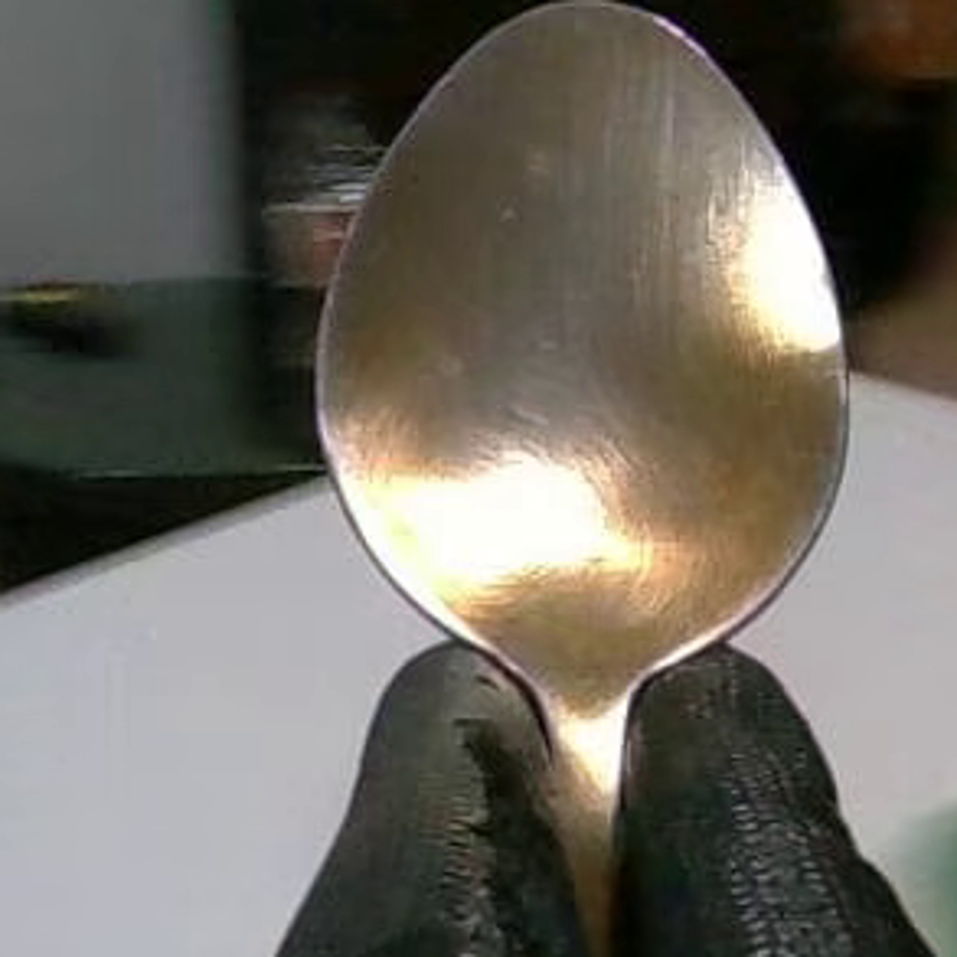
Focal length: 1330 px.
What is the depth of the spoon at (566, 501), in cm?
10.7
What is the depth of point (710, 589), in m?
0.10
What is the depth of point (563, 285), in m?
0.11
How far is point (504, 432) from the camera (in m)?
0.11
